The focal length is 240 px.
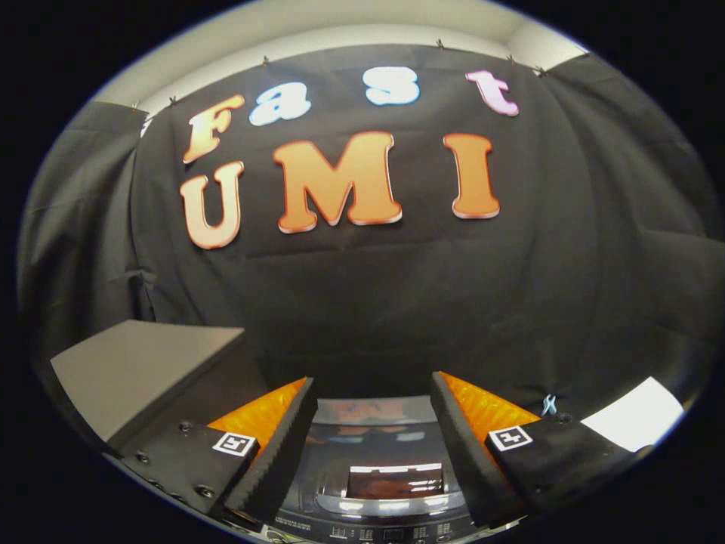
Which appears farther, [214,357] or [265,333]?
[265,333]

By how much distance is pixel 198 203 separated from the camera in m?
0.719

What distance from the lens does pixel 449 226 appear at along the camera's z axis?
677 millimetres

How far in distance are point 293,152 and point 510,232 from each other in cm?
75.1

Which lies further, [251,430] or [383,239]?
[383,239]

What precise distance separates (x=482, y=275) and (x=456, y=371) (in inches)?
16.43

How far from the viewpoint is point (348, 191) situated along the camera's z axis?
67.6 cm

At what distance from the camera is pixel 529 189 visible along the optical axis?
62.0 centimetres

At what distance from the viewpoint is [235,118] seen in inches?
25.46

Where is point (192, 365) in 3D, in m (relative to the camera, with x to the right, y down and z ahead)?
(-0.227, 0.139, 0.237)

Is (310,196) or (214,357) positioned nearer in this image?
(214,357)

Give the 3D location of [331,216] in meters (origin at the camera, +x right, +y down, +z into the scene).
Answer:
(-0.093, -0.187, 0.696)

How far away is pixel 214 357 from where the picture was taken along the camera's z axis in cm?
27.8

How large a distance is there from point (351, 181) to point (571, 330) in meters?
1.088

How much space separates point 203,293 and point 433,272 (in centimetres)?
84.7

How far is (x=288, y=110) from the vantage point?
0.639m

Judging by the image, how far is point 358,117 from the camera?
2.057ft

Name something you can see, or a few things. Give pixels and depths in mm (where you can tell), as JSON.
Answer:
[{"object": "washing machine", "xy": [389, 483]}, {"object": "control panel", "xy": [385, 531]}, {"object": "black cloth wall", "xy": [374, 302], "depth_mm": 746}]
